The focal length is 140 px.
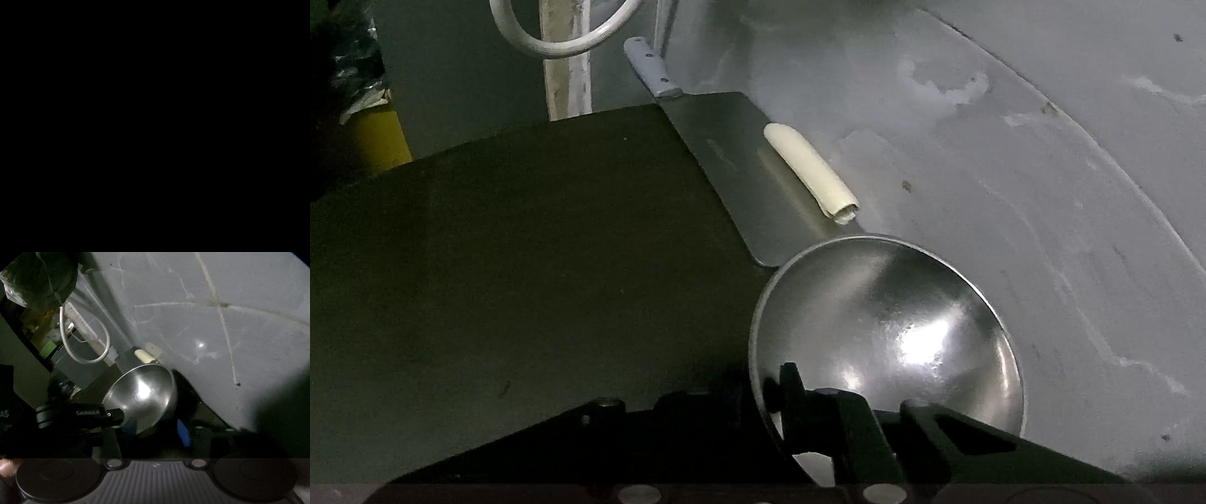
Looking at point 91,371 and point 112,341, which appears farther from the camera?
point 91,371

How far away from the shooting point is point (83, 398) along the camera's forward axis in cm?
39.3

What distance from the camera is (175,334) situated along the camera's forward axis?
4.80 inches

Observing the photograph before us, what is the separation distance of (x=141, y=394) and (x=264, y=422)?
0.569 ft

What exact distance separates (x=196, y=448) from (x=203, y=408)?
0.13 meters

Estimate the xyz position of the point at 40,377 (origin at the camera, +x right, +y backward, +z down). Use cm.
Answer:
(-152.3, -143.2, -12.7)

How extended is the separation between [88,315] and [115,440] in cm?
62.4

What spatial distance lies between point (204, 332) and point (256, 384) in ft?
0.14

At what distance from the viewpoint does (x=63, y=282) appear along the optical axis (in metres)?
0.20

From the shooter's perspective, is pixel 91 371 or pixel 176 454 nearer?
pixel 176 454

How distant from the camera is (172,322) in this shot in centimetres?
10.9

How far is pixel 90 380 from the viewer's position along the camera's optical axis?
1.06 m

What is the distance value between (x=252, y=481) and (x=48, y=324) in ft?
6.96

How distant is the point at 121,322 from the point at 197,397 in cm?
27.1

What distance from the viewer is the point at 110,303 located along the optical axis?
10.69 inches

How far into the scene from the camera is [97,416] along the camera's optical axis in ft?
0.46

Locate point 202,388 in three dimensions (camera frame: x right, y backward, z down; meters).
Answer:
(0.052, -0.161, 0.002)

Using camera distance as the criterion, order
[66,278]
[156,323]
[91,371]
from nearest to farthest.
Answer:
1. [156,323]
2. [66,278]
3. [91,371]

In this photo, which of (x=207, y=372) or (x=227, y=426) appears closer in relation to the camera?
(x=207, y=372)

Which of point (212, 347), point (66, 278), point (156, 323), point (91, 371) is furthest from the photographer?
point (91, 371)

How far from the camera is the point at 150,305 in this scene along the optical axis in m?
0.12

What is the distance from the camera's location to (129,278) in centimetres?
10.4

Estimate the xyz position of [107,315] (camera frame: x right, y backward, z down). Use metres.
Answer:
(-0.196, -0.494, -0.280)
